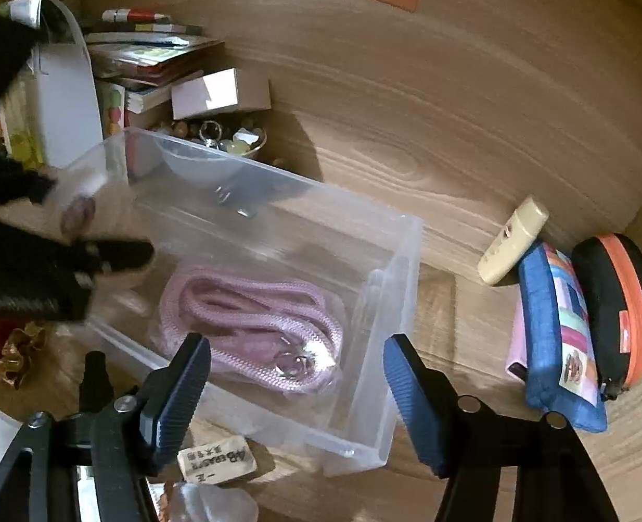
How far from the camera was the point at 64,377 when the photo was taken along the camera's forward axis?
15.1cm

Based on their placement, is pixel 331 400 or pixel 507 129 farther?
pixel 507 129

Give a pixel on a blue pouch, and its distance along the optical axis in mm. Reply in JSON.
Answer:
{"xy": [555, 331], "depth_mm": 203}

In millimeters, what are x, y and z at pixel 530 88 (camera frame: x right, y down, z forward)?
(195, -154, 216)

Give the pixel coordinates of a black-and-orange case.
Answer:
(618, 305)

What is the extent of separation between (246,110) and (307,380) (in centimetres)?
24.1

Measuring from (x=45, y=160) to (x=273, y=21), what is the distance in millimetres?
316

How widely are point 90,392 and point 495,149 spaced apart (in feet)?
1.205

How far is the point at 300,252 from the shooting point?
26.8 centimetres

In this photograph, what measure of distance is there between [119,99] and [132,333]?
206 millimetres

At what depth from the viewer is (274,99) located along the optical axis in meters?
0.301

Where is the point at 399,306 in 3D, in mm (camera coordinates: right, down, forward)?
(43, 24, 172)

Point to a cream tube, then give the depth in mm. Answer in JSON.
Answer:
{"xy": [514, 239], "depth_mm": 270}

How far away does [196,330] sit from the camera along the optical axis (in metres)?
0.183

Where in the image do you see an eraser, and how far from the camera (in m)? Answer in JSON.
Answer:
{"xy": [217, 460], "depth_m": 0.141}

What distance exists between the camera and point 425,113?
27.0 cm

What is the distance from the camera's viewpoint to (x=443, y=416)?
7.2 centimetres

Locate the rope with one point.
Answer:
(247, 321)

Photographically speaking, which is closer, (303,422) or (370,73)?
(303,422)

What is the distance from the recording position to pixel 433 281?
29.7 centimetres

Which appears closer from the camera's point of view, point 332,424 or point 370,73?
point 332,424

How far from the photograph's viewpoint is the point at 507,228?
0.921 feet
